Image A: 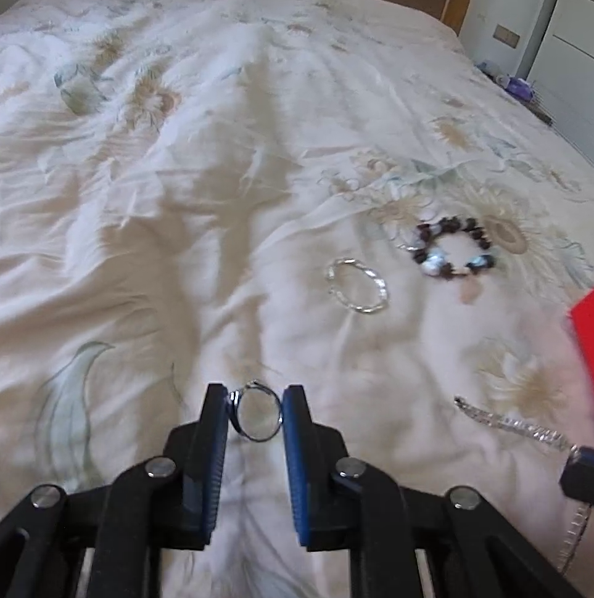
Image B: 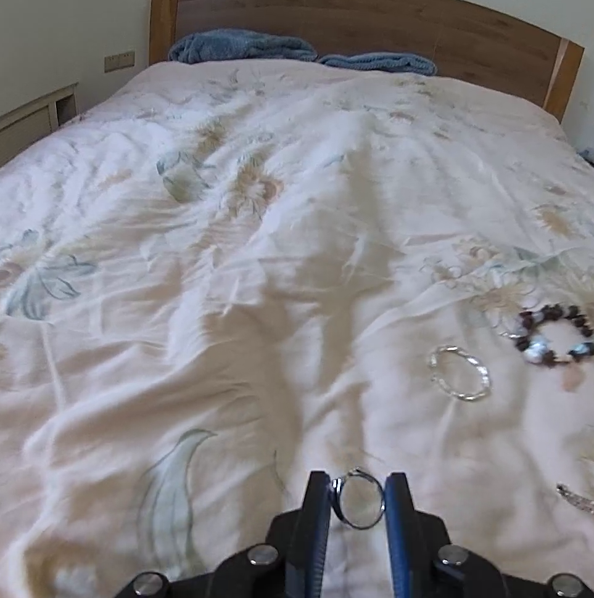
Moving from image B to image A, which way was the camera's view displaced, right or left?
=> right
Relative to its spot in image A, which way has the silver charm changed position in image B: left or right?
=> right
